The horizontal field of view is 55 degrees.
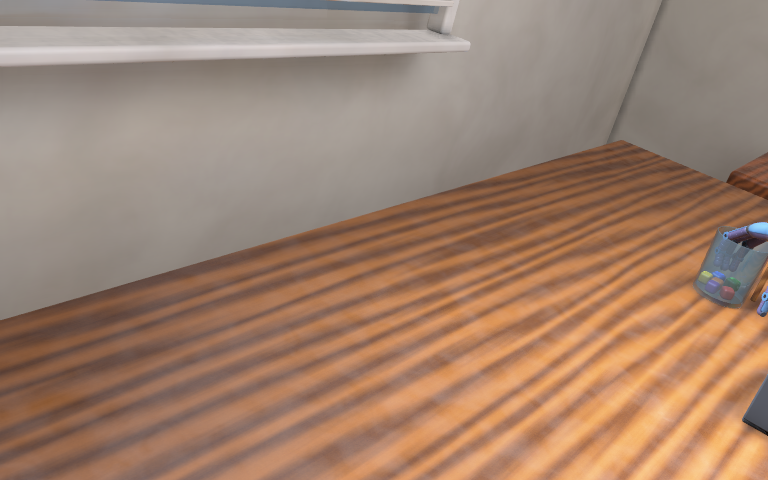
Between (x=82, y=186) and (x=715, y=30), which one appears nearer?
(x=82, y=186)

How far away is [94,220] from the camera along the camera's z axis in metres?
1.552

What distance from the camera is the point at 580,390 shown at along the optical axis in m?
0.991

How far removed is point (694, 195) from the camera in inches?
76.01

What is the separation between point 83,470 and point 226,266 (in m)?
0.421

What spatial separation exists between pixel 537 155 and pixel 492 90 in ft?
2.209

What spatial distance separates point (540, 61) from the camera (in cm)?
283.5

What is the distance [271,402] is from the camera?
2.700 feet

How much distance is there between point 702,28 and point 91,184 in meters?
3.001

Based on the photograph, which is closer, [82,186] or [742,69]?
[82,186]

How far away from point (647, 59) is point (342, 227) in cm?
289.0

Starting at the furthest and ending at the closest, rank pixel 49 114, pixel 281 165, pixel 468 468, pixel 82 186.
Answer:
pixel 281 165 > pixel 82 186 > pixel 49 114 > pixel 468 468

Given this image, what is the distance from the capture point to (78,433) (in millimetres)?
717

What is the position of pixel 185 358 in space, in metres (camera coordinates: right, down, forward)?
(-0.231, 0.138, 0.855)

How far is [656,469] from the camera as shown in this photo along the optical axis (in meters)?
0.879

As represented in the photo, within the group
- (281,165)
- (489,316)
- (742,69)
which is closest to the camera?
(489,316)

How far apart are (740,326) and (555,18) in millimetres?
1778

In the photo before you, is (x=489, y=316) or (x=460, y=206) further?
(x=460, y=206)

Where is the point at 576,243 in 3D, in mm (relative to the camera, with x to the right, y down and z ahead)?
(378, 7, 1447)

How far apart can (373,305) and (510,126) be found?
197.7cm

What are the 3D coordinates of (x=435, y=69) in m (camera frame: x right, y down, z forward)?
(0.161, -0.532, 2.295)

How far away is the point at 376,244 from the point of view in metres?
1.235

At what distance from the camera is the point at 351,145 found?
213.6cm
